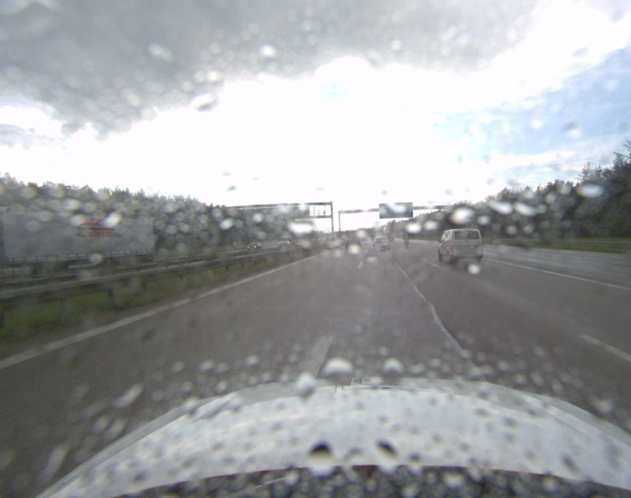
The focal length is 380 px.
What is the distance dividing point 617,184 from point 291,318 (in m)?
48.1

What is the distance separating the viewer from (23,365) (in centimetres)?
532

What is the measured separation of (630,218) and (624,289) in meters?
36.3

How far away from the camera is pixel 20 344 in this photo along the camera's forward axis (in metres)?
6.41

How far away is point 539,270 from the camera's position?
45.8ft

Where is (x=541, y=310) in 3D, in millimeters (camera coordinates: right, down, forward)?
(4415, 1194, 7001)

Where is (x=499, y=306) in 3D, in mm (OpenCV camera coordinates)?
(3799, 1164, 7500)

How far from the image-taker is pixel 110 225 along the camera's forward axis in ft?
99.2

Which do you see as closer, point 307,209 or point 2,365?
point 2,365

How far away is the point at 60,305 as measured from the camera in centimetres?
861

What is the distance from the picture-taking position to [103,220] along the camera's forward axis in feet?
97.3

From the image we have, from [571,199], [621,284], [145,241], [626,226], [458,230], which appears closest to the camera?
[621,284]

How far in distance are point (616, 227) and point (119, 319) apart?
1821 inches

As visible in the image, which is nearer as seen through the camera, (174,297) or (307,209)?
(174,297)

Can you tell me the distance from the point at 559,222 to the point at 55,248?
68.4 meters

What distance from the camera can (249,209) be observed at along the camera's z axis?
76.3 meters

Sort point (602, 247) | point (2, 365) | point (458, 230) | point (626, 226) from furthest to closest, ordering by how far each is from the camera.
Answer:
1. point (626, 226)
2. point (602, 247)
3. point (458, 230)
4. point (2, 365)

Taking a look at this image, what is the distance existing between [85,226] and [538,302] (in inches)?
1104

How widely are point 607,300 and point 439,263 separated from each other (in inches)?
421

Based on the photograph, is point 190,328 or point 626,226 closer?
point 190,328

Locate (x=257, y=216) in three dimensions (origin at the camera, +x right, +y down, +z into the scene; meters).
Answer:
(-10.60, -6.26, 75.97)

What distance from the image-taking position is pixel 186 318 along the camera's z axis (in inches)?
300

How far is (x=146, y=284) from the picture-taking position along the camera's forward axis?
42.1 feet
